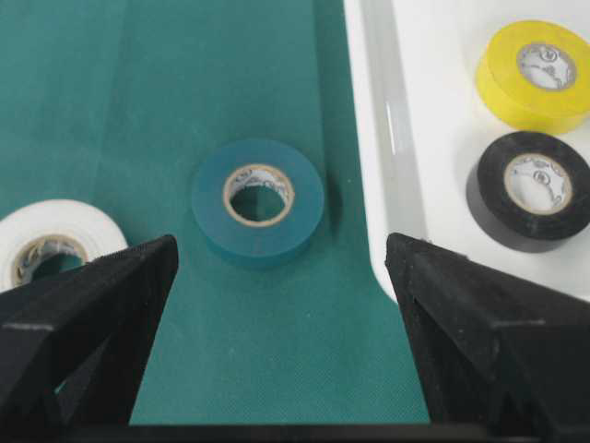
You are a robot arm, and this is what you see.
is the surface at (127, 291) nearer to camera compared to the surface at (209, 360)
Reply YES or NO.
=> YES
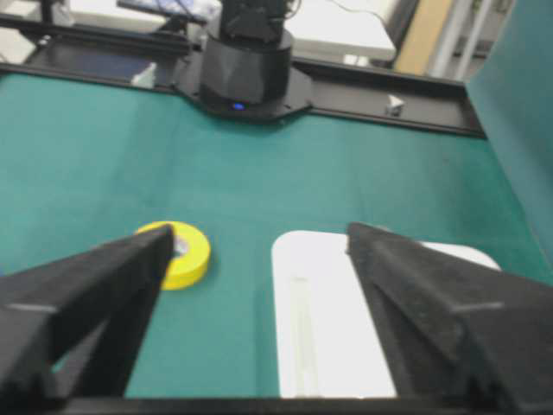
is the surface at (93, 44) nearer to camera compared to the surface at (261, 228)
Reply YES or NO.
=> NO
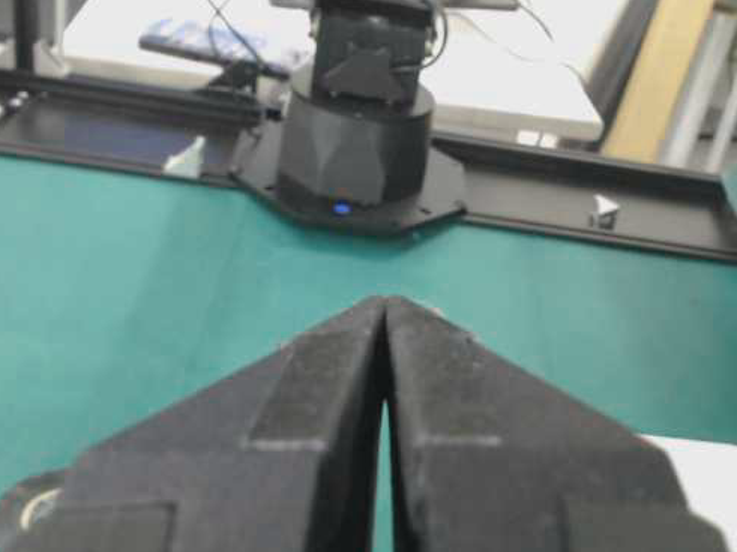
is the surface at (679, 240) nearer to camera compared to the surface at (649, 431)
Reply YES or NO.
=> NO
